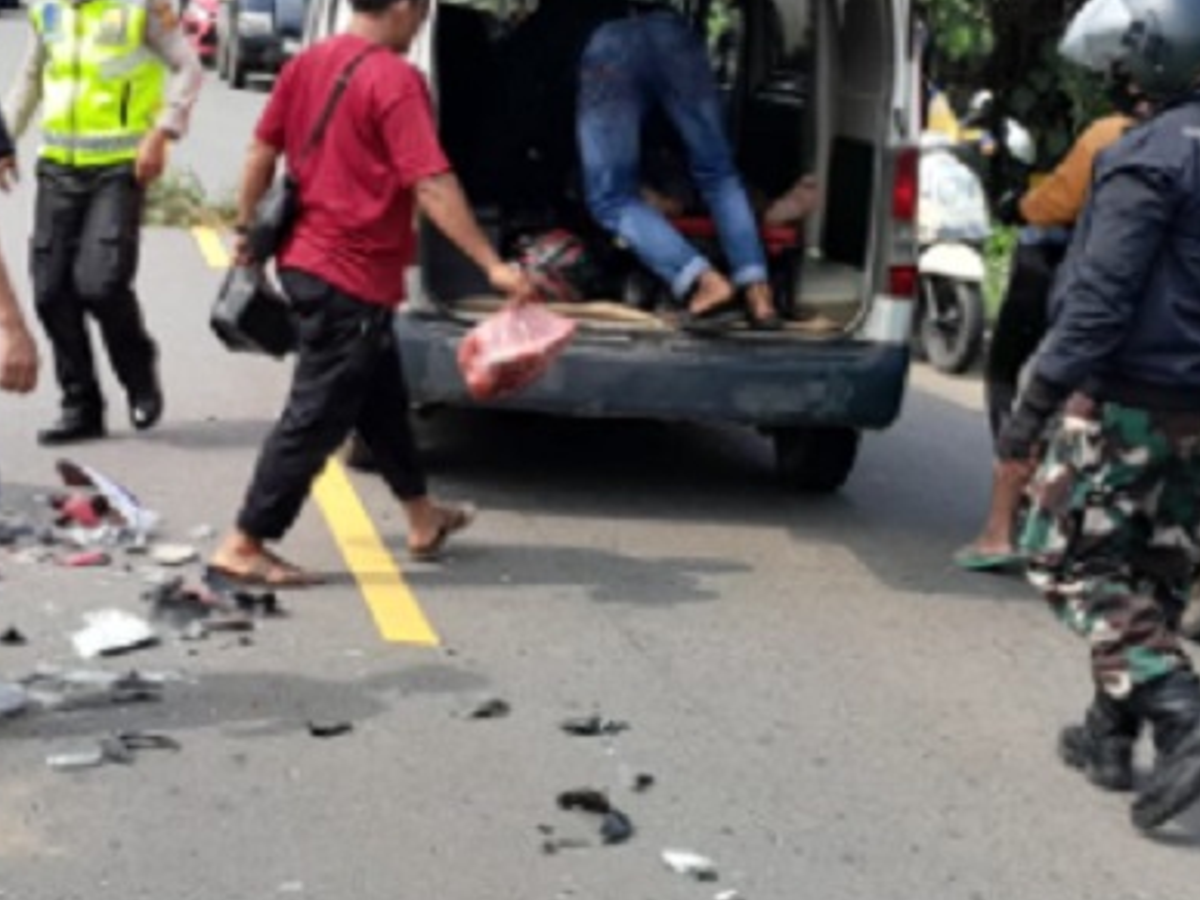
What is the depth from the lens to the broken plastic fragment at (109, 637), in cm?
625.4
